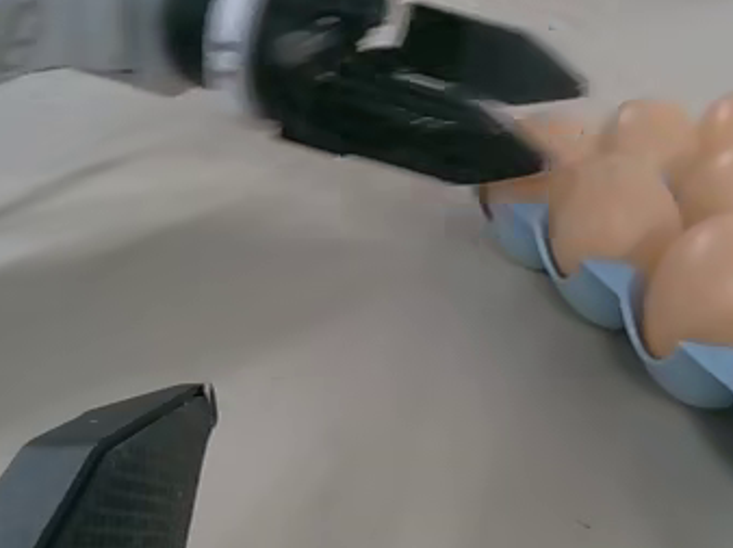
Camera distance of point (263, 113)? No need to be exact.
29 cm
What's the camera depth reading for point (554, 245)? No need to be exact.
26 cm
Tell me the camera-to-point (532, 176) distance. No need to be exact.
28 cm
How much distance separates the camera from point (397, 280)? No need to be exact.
30 cm
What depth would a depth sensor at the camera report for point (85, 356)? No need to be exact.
27 cm
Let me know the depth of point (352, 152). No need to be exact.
28 cm
